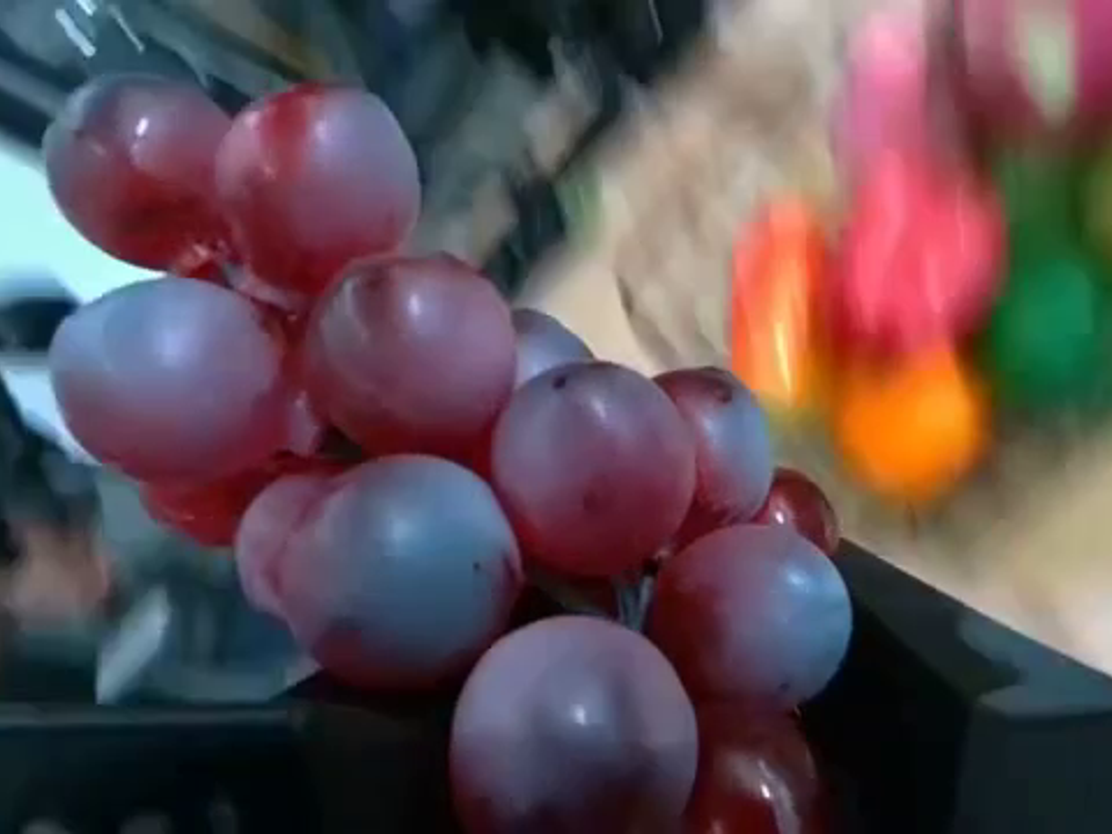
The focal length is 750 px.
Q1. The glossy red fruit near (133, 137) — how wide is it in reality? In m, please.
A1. Approximately 0.019m

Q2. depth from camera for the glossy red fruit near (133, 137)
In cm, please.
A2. Approximately 8.2cm

